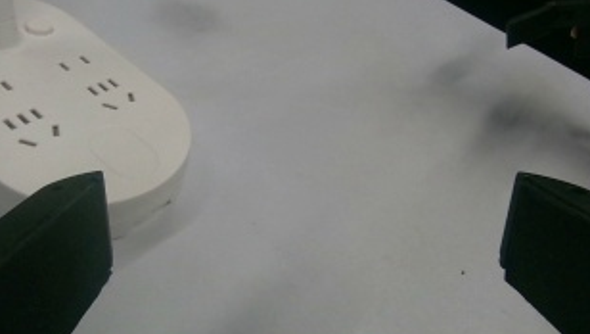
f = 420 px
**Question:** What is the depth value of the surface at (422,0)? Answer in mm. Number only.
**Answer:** 552

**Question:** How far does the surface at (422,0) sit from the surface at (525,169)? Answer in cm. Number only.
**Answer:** 29

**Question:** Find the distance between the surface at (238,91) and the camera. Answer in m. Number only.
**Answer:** 0.30

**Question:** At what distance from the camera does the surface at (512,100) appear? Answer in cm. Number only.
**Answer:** 44

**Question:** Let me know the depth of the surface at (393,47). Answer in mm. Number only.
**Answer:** 433

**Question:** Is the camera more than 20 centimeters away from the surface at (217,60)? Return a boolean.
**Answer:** True

